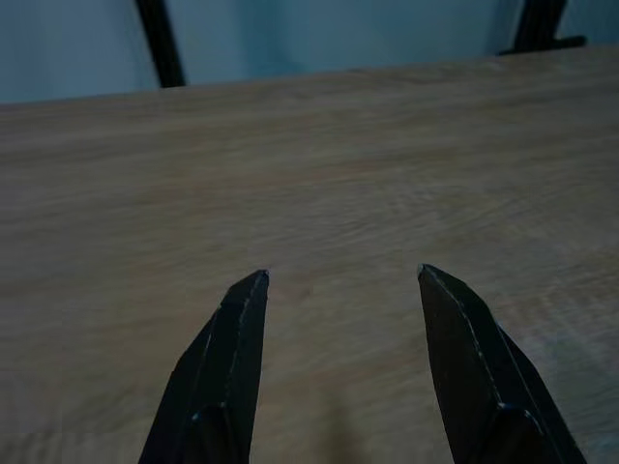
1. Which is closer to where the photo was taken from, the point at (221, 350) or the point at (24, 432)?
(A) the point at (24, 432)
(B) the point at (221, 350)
B
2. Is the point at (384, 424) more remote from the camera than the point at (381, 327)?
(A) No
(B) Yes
A
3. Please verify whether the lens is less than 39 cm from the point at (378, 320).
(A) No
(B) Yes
B
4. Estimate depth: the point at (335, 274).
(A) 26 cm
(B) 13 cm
A
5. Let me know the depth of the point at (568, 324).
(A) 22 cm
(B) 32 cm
A
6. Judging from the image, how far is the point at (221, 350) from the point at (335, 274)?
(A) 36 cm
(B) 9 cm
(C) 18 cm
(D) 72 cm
C
